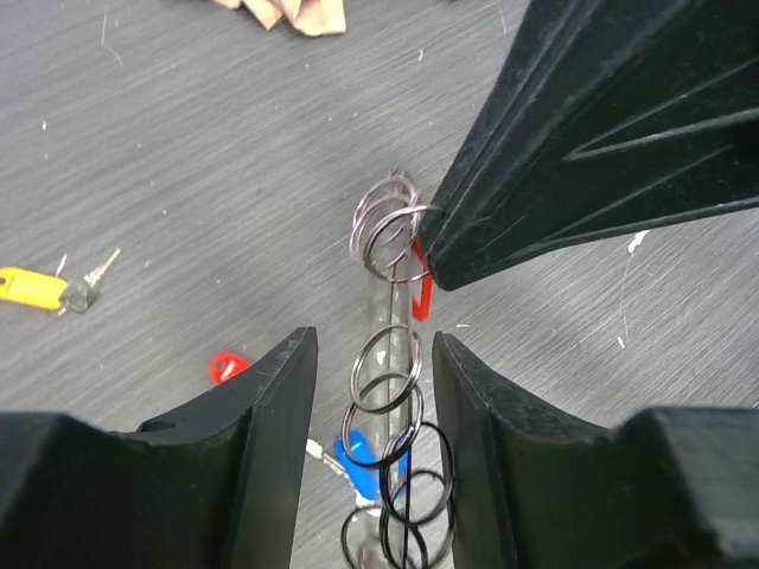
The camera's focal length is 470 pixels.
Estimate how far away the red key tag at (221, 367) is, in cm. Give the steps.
Physical span: about 2.2 cm
Edge pixels: (210, 374), (240, 357)
Span in pixels = sqrt((240 - 210)^2 + (374 - 357)^2) = 34 px
Depth = focal length * physical span / span in pixels = 470 * 2.2 / 34 = 30.4 cm
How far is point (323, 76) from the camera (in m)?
0.400
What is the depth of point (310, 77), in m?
0.399
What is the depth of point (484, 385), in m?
0.096
